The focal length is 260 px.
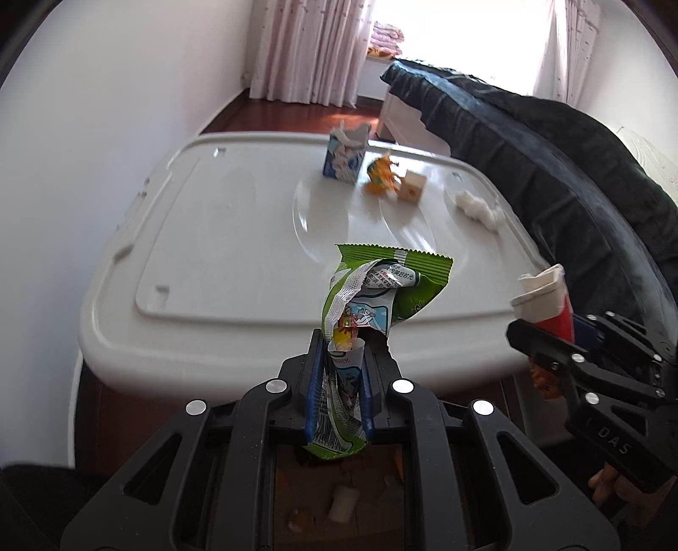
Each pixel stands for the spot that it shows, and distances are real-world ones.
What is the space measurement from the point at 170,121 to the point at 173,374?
942mm

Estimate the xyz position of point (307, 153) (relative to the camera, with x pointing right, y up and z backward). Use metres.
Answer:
(-0.058, 0.206, -0.403)

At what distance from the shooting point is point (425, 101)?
73.8 centimetres

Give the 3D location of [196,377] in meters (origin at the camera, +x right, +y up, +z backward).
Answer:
(-0.108, -0.076, -0.163)

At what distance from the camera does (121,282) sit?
0.648 feet

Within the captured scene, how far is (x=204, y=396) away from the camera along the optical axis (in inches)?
6.36

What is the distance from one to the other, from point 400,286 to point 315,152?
37.1cm

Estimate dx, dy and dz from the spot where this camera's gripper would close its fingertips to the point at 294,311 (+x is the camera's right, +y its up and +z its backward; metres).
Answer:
(-0.040, 0.004, -0.092)

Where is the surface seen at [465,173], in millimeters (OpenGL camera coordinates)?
(268, 222, -488)

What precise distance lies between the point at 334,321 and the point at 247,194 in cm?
27.2

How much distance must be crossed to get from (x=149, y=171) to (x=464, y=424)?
932mm

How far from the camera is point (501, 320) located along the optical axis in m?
0.261

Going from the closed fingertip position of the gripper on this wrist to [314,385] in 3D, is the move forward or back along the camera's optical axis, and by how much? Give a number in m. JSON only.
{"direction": "back", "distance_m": 0.051}

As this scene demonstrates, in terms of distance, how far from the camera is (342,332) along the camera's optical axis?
4.02 inches

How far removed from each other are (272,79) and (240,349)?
1952mm

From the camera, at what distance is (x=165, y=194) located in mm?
285

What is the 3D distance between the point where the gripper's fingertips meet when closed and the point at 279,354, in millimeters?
87

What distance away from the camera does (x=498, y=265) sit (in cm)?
32.0

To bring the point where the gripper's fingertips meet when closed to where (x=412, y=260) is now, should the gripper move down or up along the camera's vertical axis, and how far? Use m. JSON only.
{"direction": "up", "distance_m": 0.042}

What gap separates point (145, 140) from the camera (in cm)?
54.1

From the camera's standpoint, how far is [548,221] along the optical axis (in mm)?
344

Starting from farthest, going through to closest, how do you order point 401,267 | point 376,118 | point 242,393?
point 376,118 > point 242,393 > point 401,267

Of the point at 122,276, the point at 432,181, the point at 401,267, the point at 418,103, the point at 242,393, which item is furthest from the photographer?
the point at 418,103

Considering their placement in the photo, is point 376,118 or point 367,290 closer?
point 367,290

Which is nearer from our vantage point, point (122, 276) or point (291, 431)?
point (291, 431)

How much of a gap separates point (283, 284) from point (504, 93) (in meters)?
0.722

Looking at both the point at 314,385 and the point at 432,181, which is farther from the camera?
the point at 432,181
